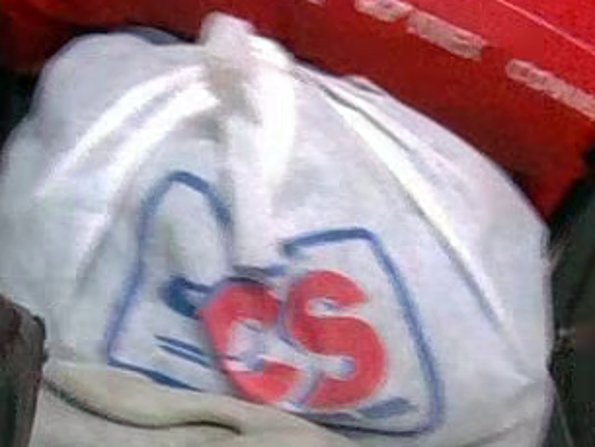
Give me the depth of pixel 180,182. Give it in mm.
About 340 mm
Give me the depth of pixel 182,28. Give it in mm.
About 439 mm
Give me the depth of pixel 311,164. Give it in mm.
About 348 mm
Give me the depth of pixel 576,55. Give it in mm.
About 430 mm
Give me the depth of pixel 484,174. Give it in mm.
About 420 mm
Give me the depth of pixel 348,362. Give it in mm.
About 320 mm
